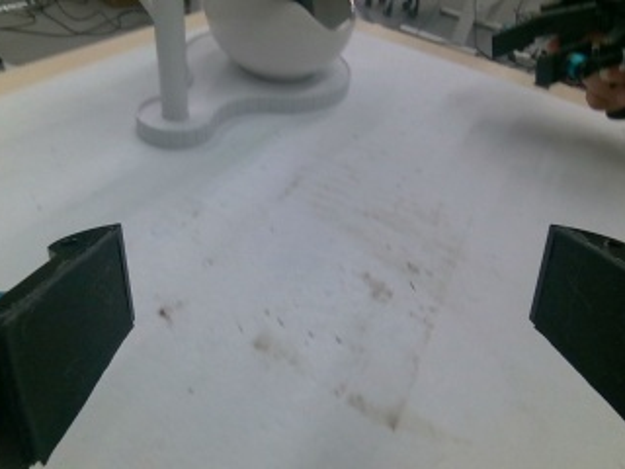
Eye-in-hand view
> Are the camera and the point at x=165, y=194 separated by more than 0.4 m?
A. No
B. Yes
A
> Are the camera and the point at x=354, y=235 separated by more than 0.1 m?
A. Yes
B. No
A
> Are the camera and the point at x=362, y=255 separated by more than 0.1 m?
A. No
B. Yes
B
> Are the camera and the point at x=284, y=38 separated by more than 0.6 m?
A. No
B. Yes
A
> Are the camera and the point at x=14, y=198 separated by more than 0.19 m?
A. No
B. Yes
B
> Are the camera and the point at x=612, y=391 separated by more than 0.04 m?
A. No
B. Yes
B
